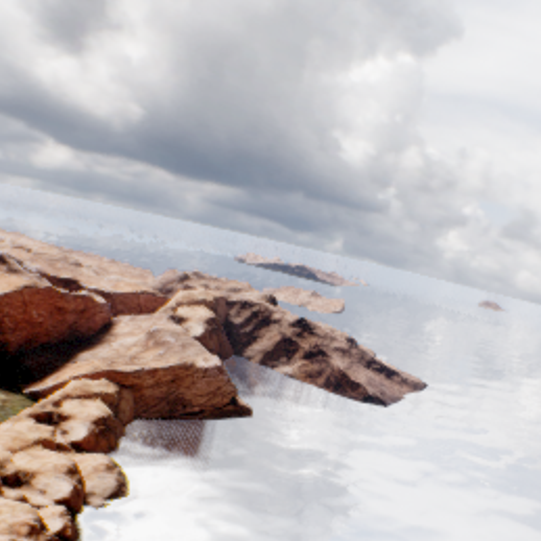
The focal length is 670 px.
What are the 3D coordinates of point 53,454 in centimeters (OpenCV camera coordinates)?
(-1835, 1627, 5760)

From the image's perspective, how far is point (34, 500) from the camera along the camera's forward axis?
5151 centimetres

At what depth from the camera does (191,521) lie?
185 ft

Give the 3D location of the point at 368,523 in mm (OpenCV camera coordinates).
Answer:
(9719, 25252, 61975)

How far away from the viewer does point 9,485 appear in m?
52.0

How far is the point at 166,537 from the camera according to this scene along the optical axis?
53.0 metres

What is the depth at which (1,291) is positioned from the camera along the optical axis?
81853mm

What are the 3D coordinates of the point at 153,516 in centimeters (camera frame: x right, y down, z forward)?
(-997, 2164, 5613)

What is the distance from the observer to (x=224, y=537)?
54.5m

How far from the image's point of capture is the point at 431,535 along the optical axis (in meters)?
61.6

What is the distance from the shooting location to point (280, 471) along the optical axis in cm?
7126

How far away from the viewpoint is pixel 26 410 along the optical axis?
218 ft
